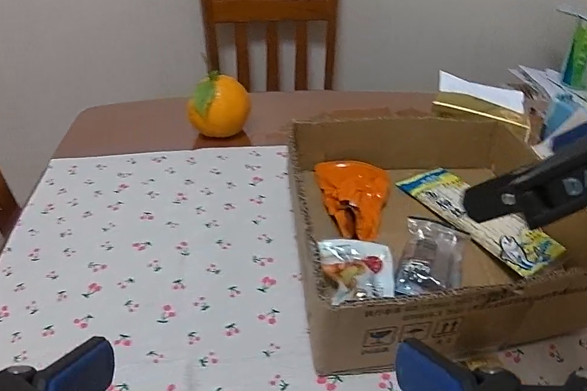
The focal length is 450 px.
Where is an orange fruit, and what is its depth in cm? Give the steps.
Position in the image: (218, 113)
Edge pixels: (205, 138), (232, 77)
Size in pixels = √((232 - 205)² + (138 - 77)²) = 67 px
Actual size ≈ 8.5 cm
Depth = focal length · actual size / size in pixels = 450 · 8.5 / 67 = 57.1 cm
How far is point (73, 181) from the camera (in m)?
0.50
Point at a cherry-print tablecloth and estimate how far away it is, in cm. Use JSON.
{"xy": [165, 254], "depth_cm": 39.9}
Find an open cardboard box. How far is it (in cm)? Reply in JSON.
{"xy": [458, 326], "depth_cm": 27.0}
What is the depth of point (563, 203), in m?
0.12
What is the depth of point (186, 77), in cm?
129.9
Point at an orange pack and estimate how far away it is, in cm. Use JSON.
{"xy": [350, 194], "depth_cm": 40.0}
